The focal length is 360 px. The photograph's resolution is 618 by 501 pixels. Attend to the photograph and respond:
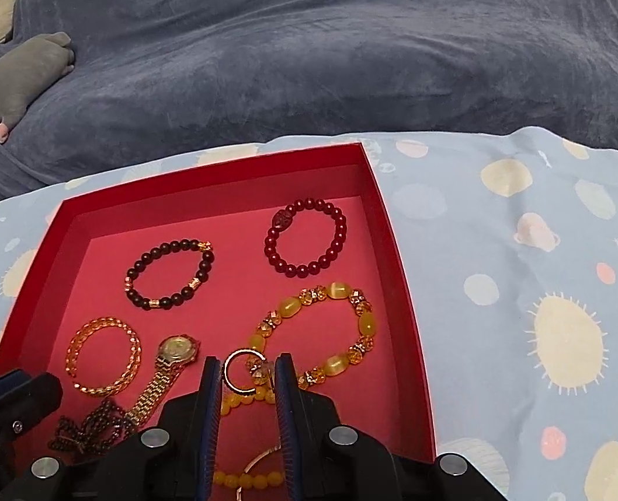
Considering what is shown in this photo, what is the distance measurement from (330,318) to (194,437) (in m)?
0.140

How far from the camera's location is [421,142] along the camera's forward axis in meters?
0.312

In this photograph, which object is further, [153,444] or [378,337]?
[378,337]

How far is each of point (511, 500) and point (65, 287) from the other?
0.327m

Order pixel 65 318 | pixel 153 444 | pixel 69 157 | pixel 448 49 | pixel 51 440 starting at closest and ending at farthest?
pixel 153 444 → pixel 51 440 → pixel 65 318 → pixel 448 49 → pixel 69 157

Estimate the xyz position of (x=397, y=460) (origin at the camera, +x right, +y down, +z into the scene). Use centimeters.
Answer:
(2.3, 4.8, 7.3)

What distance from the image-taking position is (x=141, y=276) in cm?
24.4

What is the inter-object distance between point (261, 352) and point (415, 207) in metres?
0.152

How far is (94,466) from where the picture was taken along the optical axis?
0.199 feet

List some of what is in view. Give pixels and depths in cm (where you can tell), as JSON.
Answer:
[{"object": "red tray", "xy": [408, 308], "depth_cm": 15.4}, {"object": "yellow bead bracelets", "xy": [318, 331]}, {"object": "matching gold hoop earring", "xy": [245, 370]}]

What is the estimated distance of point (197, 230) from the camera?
0.267 m

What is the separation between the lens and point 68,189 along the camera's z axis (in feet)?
1.165

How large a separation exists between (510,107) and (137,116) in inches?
31.67

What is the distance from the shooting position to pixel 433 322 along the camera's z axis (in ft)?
0.652

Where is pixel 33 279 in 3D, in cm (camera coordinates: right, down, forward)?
(-19.2, 1.7, 20.0)

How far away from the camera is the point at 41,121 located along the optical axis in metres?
0.707

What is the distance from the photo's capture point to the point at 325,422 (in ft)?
0.275

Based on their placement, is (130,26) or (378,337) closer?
(378,337)
